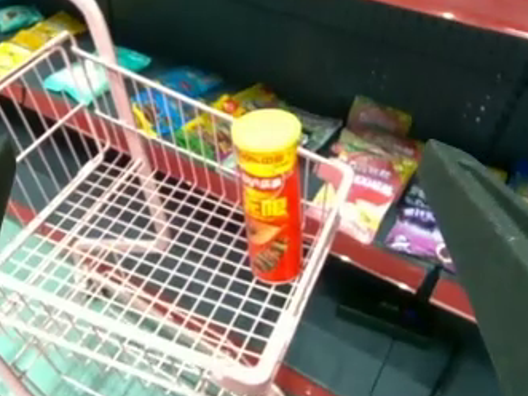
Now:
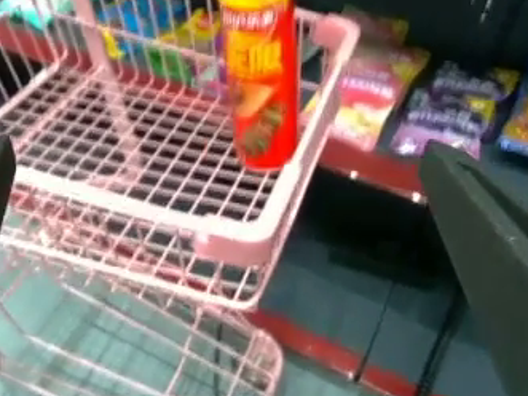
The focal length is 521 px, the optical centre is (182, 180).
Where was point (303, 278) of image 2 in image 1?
[310, 333]
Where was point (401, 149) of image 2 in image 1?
[394, 245]
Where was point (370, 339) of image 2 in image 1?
[367, 393]
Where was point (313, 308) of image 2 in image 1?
[317, 362]
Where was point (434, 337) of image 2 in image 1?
[427, 394]
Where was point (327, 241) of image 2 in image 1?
[335, 297]
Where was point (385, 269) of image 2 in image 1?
[385, 327]
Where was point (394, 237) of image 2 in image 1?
[395, 297]
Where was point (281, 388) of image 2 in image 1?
out of view
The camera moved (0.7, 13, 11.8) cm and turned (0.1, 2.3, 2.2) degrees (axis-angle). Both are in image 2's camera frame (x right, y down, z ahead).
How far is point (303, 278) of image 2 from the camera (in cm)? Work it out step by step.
Same point in image 1: (310, 333)
Lens distortion: small
Corrected for the turn = (310, 333) rotated by (-0.1, -2.3, -2.2) degrees = (294, 328)
Shift in y = 328 − 278 = 50 px
Pixels from centre = 328 − 180 = 148 px
Depth = (focal length × move down − pixels from centre × move ahead) / shift = (521 × 13 − 148 × 11.8) / 50 = (6773 − 1746.4) / 50 = 5026.6 / 50 = 100.5 cm
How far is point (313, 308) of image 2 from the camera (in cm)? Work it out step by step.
Same point in image 1: (317, 362)
Lens distortion: small
Corrected for the turn = (317, 362) rotated by (-0.1, -2.3, -2.2) degrees = (302, 356)
Shift in y = 356 − 308 = 48 px
Pixels from centre = 356 − 180 = 176 px
Depth = (focal length × move down − pixels from centre × move ahead) / shift = (521 × 13 − 176 × 11.8) / 48 = (6773 − 2076.8) / 48 = 4696.2 / 48 = 97.8 cm
